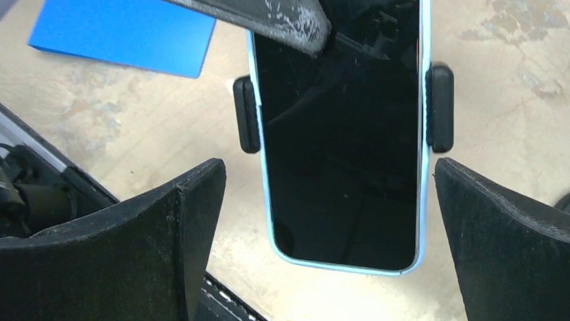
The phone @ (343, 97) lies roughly 1 inch from the fingertips.
